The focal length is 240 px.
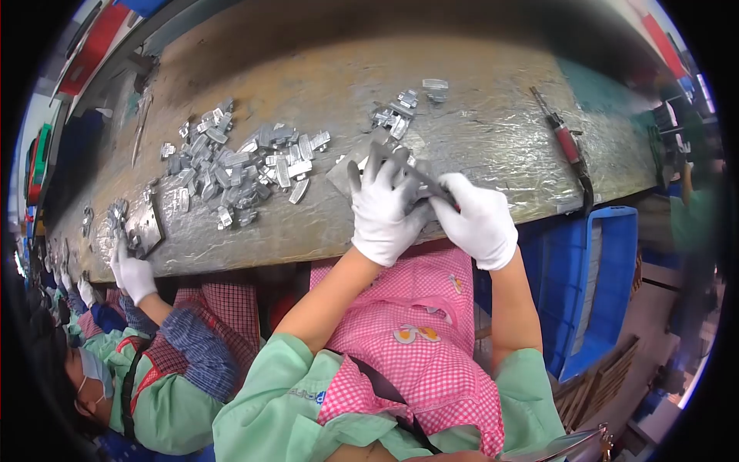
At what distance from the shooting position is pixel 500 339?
11.55 inches

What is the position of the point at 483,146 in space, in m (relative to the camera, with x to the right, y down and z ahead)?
(0.201, -0.140, 0.374)

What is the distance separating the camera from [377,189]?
0.935ft

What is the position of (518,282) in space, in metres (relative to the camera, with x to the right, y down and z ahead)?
(0.187, 0.075, 0.254)

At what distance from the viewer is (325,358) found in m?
0.239

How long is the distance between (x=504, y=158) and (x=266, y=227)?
0.447 m

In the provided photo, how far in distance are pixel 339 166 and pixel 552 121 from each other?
45.3 centimetres

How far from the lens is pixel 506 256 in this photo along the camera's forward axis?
238 mm

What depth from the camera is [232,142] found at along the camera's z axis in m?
0.382

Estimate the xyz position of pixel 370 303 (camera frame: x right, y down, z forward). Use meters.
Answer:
(-0.002, 0.144, 0.414)

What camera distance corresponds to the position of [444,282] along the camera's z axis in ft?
1.393

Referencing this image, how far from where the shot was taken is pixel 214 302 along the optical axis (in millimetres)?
535

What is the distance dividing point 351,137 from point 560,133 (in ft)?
1.433

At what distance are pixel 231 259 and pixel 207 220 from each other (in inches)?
3.79

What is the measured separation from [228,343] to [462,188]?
2.111ft

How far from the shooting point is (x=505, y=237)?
23.7 centimetres

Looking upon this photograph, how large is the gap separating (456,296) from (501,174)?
0.782 ft

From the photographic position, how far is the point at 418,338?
0.286 meters
